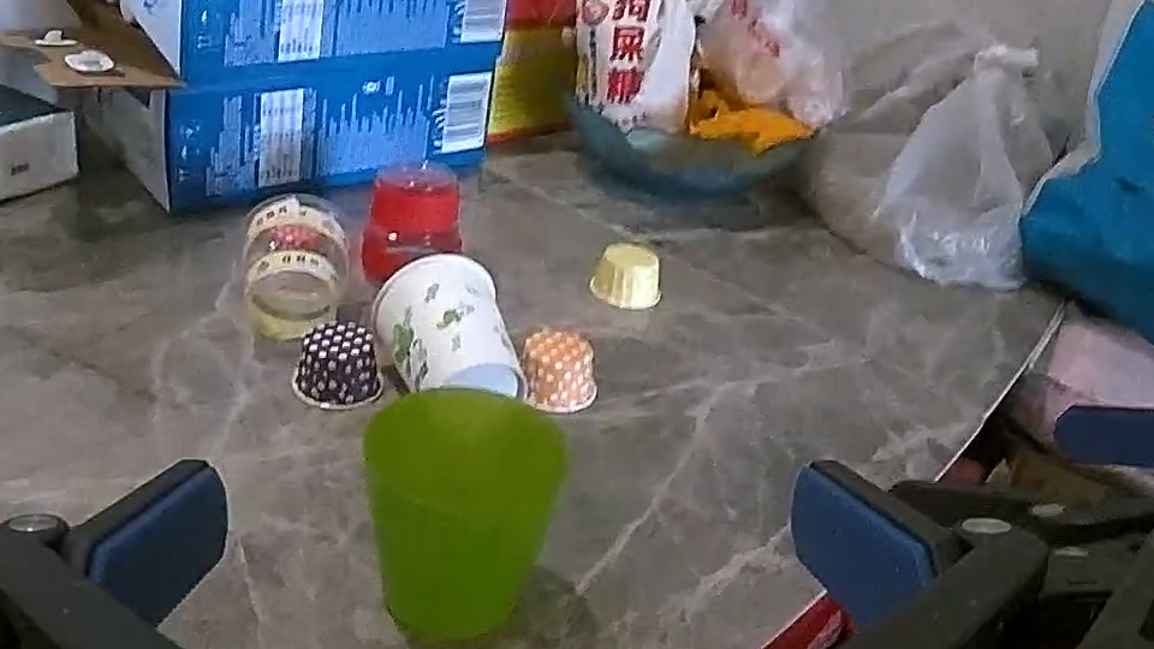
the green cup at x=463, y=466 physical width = 2.5 in
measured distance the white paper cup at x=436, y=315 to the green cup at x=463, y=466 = 5.1 in
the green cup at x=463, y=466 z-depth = 13.1 in
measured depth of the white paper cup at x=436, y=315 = 17.8 in
